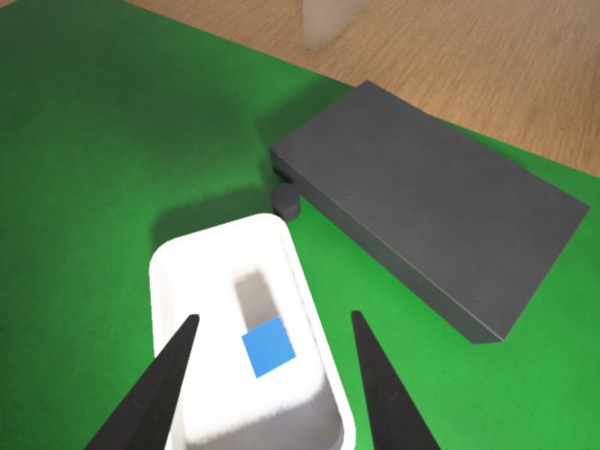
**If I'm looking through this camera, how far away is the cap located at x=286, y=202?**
Roughly 24.0 cm

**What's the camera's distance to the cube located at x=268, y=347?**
Roughly 18.0 cm

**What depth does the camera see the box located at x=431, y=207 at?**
Roughly 22.0 cm

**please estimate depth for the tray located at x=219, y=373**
Roughly 19.9 cm

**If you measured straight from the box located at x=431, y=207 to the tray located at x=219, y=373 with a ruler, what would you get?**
Roughly 21.4 cm

